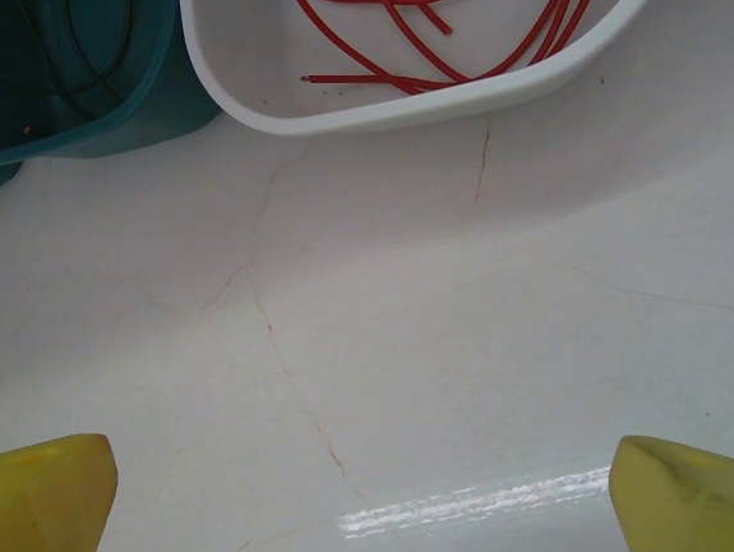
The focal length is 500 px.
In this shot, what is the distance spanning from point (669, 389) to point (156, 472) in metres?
0.274

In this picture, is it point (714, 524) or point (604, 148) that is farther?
point (604, 148)

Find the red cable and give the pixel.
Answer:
(404, 30)

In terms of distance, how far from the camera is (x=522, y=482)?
0.217 m

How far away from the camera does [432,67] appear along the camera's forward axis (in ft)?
0.707

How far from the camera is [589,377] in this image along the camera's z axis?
20.4cm

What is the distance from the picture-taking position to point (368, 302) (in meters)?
0.237

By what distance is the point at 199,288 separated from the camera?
0.273 metres

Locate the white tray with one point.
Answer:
(372, 104)

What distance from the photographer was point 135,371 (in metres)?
0.296

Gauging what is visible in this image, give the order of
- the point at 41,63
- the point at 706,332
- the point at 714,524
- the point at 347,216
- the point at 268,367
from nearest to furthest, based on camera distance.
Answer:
1. the point at 714,524
2. the point at 706,332
3. the point at 347,216
4. the point at 268,367
5. the point at 41,63

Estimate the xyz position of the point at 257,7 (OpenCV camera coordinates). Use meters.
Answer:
(-0.049, -0.119, 0.222)

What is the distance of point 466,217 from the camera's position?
0.714 ft

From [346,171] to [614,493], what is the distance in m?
0.177

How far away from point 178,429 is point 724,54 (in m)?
0.309

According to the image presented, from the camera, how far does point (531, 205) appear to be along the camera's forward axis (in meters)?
0.208

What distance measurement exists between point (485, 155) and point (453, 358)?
89mm

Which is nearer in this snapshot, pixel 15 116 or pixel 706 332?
pixel 706 332

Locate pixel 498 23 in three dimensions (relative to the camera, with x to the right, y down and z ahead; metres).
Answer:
(0.053, -0.102, 0.205)
